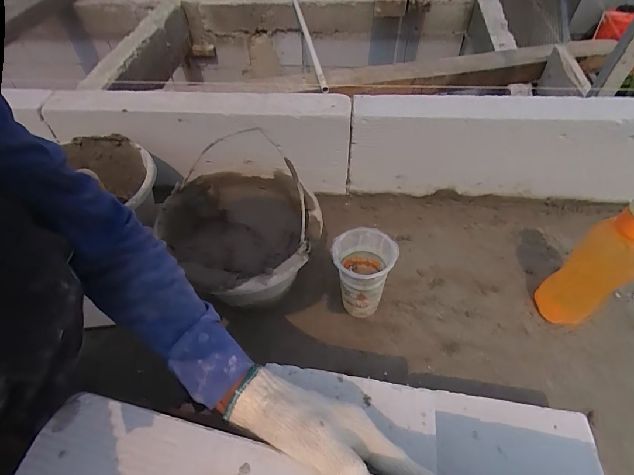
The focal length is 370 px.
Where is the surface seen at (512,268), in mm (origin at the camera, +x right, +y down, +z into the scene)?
(368, 58, 703)

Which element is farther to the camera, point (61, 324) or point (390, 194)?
point (390, 194)

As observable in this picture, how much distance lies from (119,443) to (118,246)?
0.562ft

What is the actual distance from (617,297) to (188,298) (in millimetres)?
709

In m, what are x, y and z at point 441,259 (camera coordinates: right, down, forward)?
(0.238, 0.042, 0.711)

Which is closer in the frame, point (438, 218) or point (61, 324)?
point (61, 324)

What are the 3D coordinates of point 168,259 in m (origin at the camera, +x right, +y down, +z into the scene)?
(-0.154, 0.023, 0.375)

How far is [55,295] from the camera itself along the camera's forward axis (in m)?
0.235

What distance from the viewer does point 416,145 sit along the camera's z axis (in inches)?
26.93

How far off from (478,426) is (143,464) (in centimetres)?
37.9

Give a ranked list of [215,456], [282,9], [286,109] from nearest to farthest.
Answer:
[215,456] → [286,109] → [282,9]

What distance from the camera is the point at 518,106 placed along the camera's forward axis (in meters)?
0.649

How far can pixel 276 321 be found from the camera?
62.5 cm

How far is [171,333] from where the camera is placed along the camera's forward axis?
342mm

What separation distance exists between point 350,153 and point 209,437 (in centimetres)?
55.4

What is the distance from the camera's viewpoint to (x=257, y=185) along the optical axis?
64.0cm

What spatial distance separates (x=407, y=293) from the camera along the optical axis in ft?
2.189

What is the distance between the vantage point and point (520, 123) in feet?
2.110

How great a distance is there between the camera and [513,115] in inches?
25.17

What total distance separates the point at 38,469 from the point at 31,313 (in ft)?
0.581

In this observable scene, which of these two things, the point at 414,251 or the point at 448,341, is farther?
the point at 414,251

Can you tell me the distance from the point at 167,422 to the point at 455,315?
48.9 centimetres

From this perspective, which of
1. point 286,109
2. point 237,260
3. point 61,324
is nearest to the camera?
point 61,324
